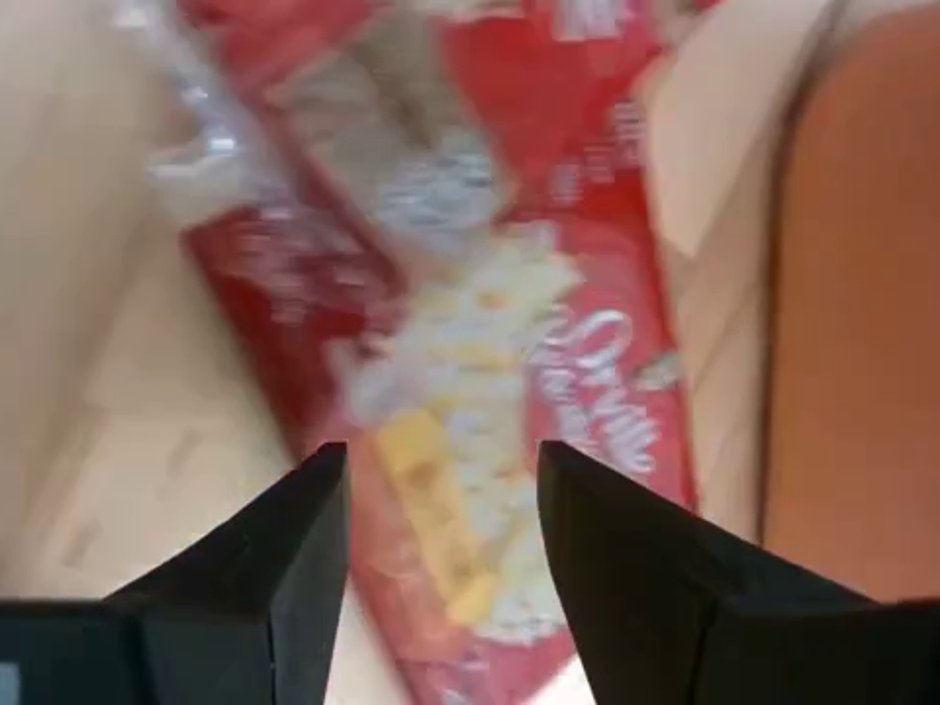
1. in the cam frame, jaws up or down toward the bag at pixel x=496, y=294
Up.
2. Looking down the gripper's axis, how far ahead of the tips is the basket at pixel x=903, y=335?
About 5.9 cm.
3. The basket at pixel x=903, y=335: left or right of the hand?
Right.
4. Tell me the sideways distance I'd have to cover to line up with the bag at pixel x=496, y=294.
Right by 1.1 cm.
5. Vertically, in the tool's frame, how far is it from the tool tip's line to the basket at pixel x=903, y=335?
Up by 0.3 cm.
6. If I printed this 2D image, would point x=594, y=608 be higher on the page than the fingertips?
No.
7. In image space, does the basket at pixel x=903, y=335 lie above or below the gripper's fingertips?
Above.
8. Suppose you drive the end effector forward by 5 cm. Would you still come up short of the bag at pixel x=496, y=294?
No.
